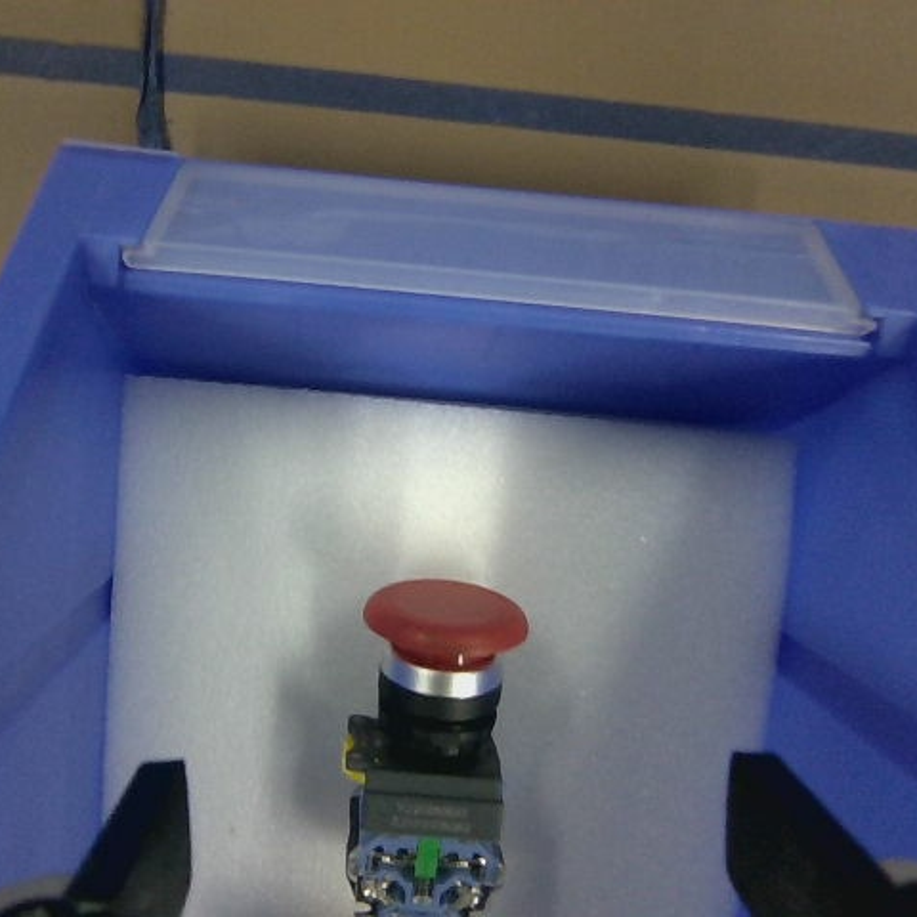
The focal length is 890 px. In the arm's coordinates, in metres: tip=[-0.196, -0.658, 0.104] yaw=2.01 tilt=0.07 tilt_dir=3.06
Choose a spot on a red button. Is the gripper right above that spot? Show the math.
Red button: pixel (446, 625)
Going straight down, the gripper lands at: (435, 706)
Offset right in the image ≈ 0.003 m
Offset up in the image ≈ 0.018 m
Image right, in the arm's axes = (cos(yaw), sin(yaw)) = (cos(2.01), sin(2.01)) = (-0.425, 0.905)
Image up, in the arm's axes = (-sin(yaw), cos(yaw)) = (-0.905, -0.425)
Move = offset right × image right + offset up × image up = 0.003 × (-0.425, 0.905) + 0.018 × (-0.905, -0.425) = (-0.018, -0.005) m
Goal = tip + move = (-0.196, -0.658) + (-0.018, -0.005) = (-0.214, -0.663) m
Length of the move = √((-0.018)² + (-0.005)²) = 0.019 m
Lined up (within 0.02 m)? 0.019 < 0.02, so yes
